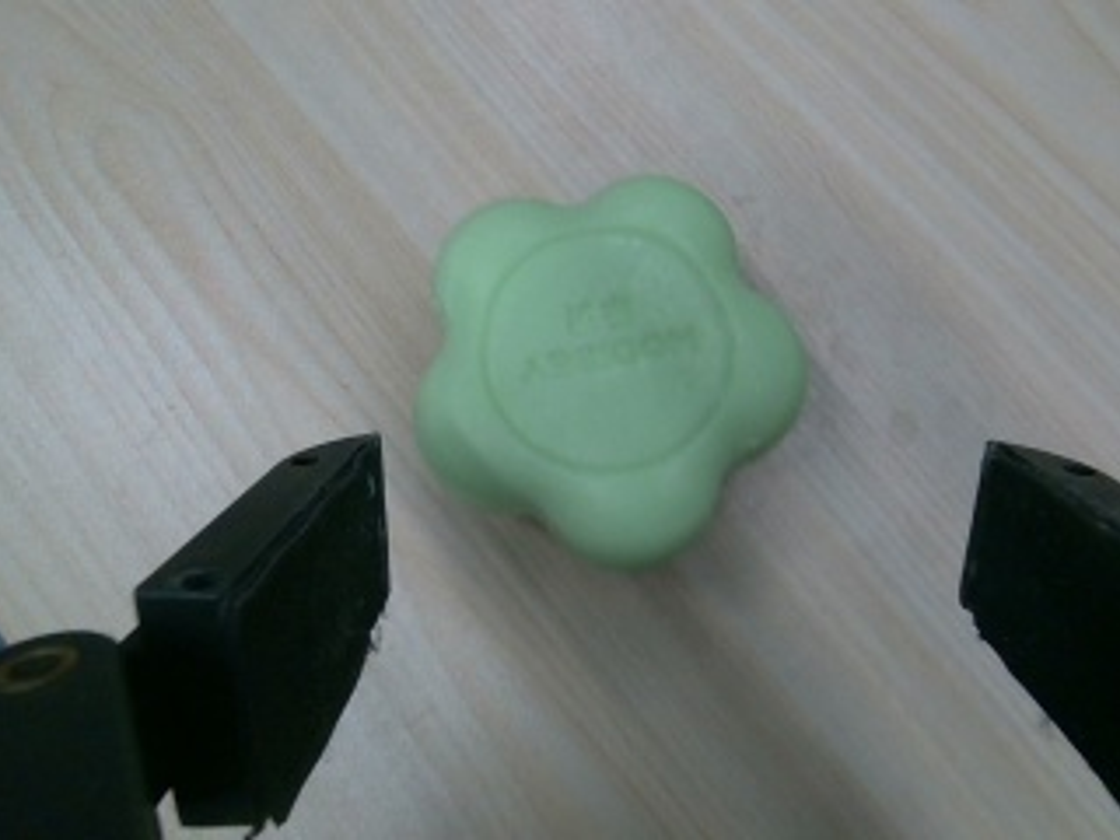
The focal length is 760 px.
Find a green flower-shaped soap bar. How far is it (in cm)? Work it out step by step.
Location: (614, 376)
Edges: (475, 500), (719, 215)
Size in the image = √((719 - 475)² + (500 - 215)²) = 375 px
Real size ≈ 6.1 cm
Distance from the camera = focal length · real size / size in the image = 760 · 6.1 / 375 = 12.4 cm
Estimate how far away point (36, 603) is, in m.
0.143
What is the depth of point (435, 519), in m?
0.148
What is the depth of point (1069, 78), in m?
0.166
